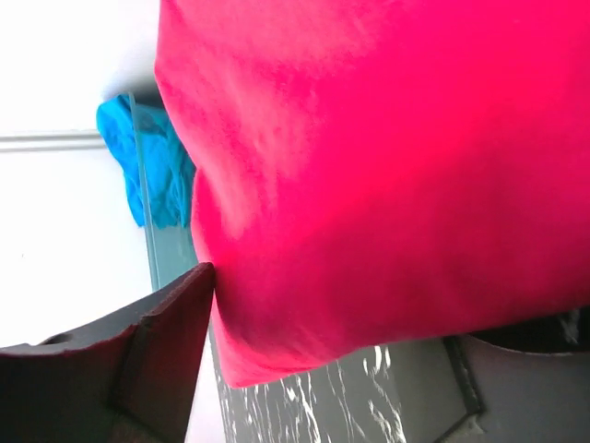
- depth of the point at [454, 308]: 8.3 cm
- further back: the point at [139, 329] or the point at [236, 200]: the point at [236, 200]
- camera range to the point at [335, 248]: 10.1 cm
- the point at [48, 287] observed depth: 60.9 cm
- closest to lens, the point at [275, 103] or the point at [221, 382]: the point at [275, 103]
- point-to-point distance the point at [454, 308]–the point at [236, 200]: 9.1 cm
